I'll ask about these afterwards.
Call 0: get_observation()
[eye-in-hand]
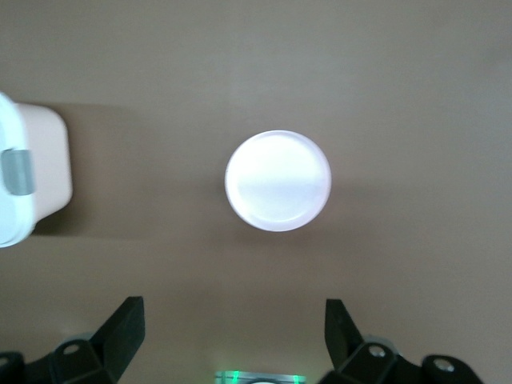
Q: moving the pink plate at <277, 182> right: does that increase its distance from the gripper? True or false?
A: true
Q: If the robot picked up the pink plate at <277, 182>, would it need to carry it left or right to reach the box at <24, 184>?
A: left
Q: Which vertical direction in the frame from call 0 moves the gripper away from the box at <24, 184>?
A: down
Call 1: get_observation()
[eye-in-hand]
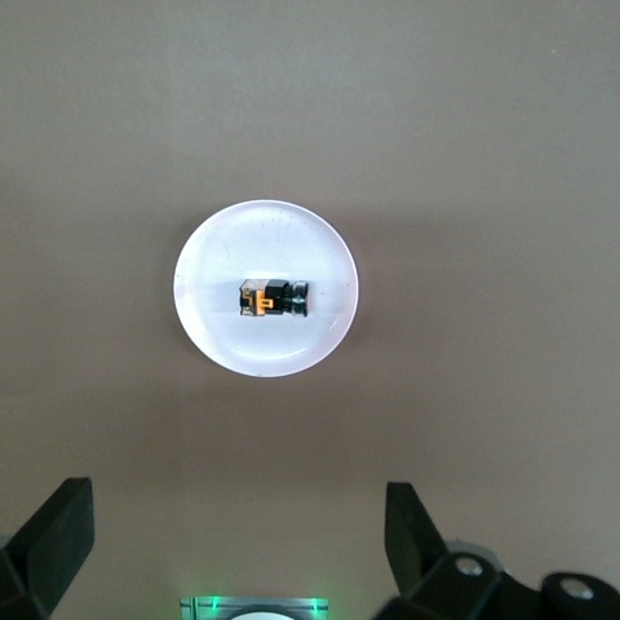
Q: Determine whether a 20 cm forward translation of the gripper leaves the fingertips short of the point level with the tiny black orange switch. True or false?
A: true
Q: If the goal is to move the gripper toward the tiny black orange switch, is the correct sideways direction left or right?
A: right
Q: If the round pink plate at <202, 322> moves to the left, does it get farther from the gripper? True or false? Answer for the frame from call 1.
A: true
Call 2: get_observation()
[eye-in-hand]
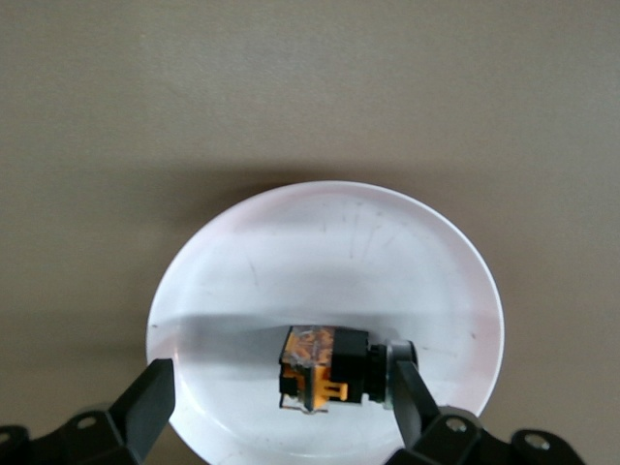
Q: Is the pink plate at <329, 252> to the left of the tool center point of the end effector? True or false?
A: false
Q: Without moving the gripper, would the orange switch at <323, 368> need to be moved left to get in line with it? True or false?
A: true
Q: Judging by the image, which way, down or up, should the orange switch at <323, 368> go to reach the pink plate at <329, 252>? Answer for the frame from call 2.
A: up
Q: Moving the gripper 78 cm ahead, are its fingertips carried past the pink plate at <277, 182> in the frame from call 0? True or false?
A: true
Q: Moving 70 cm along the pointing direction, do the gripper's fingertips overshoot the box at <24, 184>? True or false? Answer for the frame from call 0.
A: true
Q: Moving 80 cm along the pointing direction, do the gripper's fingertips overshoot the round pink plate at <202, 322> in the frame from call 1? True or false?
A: true
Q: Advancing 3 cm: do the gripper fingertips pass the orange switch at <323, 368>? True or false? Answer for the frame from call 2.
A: true
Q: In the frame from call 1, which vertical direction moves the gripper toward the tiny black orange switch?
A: up
